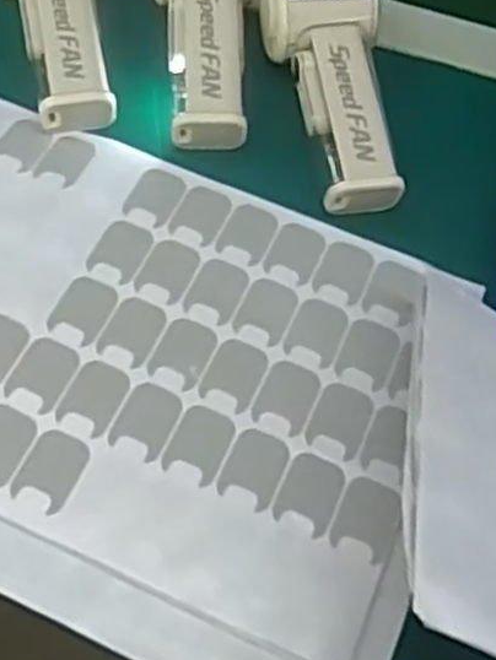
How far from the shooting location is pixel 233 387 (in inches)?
16.46

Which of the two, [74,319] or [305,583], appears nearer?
[305,583]

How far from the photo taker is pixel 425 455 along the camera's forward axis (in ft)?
0.989

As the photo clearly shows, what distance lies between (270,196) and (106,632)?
0.224m

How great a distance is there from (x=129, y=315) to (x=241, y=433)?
7.9cm

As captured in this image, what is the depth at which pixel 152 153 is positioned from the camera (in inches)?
18.57

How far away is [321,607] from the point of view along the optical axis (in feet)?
1.233

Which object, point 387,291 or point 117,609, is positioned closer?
point 117,609

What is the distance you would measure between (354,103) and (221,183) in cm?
8.1

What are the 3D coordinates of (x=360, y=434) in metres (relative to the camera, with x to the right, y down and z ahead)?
(0.051, 0.047, 0.410)

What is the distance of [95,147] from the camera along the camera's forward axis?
0.471 metres

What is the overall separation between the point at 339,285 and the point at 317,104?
0.322 ft

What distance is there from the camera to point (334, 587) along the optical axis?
14.97 inches

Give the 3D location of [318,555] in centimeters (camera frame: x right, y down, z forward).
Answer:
(3.0, 9.4, 38.7)

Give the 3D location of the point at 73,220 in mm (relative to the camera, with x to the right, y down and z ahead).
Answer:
(-89, -56, 451)

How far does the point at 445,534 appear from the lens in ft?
0.912

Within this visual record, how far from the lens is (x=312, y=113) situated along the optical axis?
46.4cm

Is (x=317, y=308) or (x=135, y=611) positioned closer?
(x=135, y=611)

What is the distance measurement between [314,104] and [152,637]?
0.268 meters

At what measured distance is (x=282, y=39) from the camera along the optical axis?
1.565 ft
